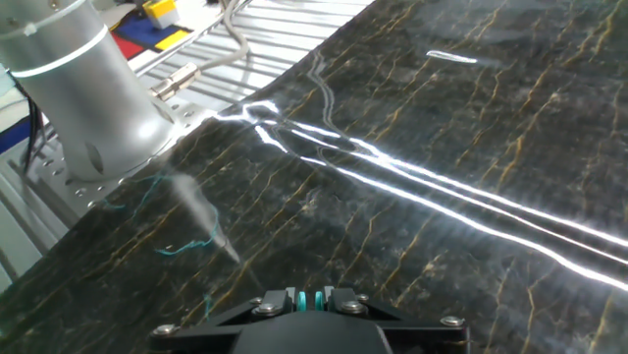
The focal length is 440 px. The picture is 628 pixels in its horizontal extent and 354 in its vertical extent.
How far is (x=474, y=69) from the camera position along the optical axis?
0.565 meters

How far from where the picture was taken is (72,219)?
1.840 ft

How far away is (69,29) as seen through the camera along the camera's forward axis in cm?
50.2

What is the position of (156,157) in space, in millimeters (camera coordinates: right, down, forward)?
(-219, -20, 606)

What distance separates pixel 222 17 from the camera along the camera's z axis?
968mm

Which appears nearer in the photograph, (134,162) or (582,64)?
(582,64)

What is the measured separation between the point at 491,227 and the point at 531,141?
0.390 feet

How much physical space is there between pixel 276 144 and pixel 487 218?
0.908ft

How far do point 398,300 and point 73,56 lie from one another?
17.64 inches

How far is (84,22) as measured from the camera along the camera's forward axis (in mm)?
518

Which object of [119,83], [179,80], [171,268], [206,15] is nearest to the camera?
[171,268]

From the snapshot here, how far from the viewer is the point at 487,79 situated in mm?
542

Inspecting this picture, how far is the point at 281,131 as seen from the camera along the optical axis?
581 mm

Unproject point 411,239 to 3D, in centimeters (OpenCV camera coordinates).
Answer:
(8.4, 5.9, 39.6)

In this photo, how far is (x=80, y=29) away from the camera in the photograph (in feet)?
1.684

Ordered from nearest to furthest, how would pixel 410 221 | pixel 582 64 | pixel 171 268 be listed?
pixel 410 221 < pixel 171 268 < pixel 582 64

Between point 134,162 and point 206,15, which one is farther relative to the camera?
point 206,15

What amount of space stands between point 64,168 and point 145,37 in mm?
721

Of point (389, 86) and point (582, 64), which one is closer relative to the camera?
point (582, 64)

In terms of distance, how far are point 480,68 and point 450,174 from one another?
196mm

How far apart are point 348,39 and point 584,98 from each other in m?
0.373

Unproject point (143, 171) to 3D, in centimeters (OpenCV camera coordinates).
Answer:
(-23.1, -0.2, 59.2)

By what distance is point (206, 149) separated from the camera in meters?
0.596
